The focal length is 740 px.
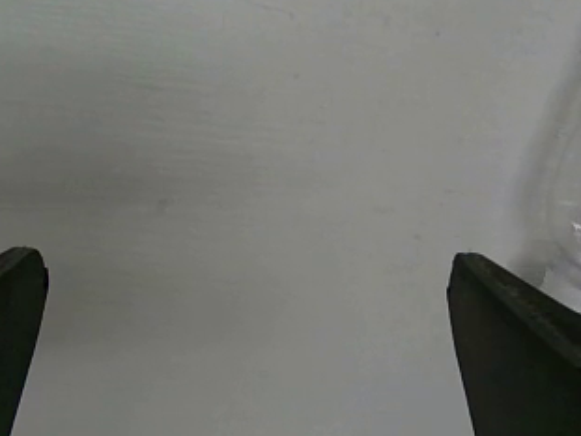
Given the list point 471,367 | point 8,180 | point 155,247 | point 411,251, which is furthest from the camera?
point 411,251

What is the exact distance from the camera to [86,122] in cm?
28.6

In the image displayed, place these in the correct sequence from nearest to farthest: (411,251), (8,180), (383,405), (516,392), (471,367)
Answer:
(516,392) → (471,367) → (8,180) → (411,251) → (383,405)

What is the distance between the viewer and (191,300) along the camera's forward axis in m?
0.333

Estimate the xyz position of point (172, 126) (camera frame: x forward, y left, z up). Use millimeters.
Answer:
(297, 48, 37)

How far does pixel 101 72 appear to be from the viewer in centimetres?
27.9

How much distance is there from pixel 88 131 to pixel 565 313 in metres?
0.221

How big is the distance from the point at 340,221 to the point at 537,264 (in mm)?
118

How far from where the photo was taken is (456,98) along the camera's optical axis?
33.1 centimetres

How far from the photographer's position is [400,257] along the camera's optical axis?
14.09 inches

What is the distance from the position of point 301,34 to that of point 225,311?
13.0 cm

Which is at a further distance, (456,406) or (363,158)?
(456,406)

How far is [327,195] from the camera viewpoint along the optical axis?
1.088ft

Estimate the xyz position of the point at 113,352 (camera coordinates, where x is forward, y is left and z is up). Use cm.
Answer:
(33.2, 8.0, -6.1)

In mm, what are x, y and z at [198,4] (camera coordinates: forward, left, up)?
(280, 36, 82)

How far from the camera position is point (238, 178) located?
315 millimetres

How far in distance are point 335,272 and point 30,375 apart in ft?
0.477

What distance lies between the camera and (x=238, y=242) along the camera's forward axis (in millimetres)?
328

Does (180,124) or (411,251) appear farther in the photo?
(411,251)

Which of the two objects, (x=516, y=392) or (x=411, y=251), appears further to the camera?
(x=411, y=251)

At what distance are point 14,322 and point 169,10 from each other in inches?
6.83

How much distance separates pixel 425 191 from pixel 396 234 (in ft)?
0.080

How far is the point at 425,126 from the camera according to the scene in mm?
332
